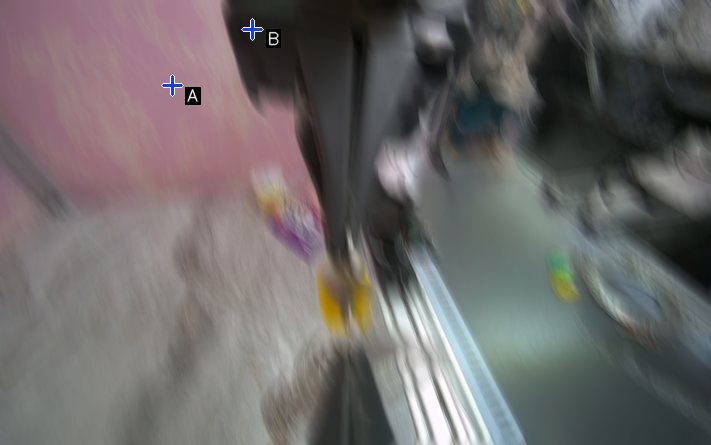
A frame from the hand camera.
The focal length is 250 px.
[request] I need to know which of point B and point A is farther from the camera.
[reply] Point A is farther.
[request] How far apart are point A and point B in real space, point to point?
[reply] About 60.7 centimeters apart.
